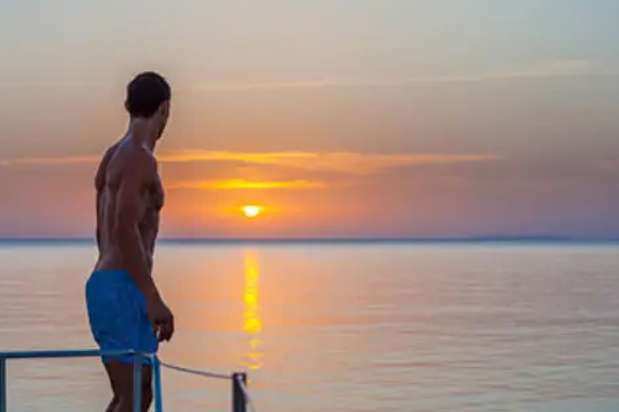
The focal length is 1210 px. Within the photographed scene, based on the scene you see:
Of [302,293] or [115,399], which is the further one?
[302,293]

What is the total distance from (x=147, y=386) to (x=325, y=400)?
1600cm

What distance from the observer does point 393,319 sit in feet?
136

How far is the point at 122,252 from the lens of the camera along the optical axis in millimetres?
4966

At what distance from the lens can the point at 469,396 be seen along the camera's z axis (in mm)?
20894

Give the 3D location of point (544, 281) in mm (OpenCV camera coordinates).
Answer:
(15249, 4916, 78376)

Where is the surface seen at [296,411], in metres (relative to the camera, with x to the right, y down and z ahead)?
(-0.22, 3.34, 19.55)

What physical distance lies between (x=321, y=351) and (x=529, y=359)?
5332mm

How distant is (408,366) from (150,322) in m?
21.7

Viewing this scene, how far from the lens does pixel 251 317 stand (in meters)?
45.3

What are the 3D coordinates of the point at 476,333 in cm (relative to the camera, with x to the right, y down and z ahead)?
(495, 378, 3573)

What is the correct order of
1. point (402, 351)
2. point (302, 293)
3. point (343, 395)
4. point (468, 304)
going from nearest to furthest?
point (343, 395), point (402, 351), point (468, 304), point (302, 293)

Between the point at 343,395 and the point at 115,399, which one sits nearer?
the point at 115,399

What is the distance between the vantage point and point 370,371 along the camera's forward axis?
25.2m

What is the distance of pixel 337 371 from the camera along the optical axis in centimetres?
2542

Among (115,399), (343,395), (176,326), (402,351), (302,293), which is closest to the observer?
(115,399)

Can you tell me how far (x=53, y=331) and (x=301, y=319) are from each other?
10528mm

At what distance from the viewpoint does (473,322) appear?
133ft

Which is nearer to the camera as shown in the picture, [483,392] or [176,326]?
[483,392]

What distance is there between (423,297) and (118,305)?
53.8 metres

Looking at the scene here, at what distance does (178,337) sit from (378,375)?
1269 cm

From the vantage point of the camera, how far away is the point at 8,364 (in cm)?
2645

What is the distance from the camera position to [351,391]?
21.8 meters
